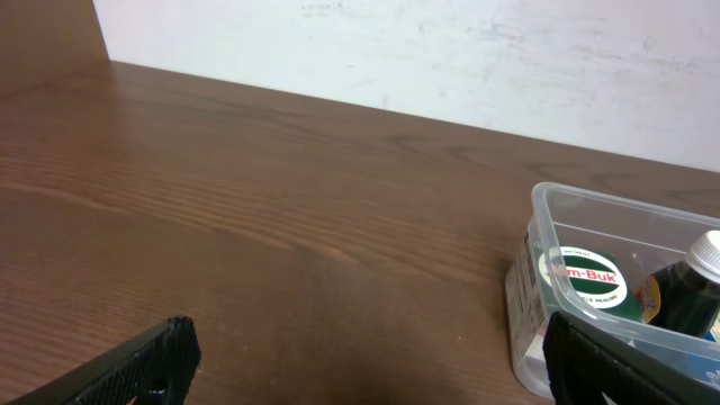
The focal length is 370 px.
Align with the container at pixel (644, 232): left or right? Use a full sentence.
Relative to the end effector, the container falls on the right.
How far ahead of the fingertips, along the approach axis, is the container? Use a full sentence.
Counting only the direction the gripper points, the container is ahead of the jaw tips by 18.0 cm.
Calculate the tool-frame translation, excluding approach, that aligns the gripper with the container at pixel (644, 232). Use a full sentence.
To center the container at pixel (644, 232) on the tool axis, the gripper moves 22.6 cm right and 7.6 cm down.
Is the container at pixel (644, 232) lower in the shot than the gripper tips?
No.
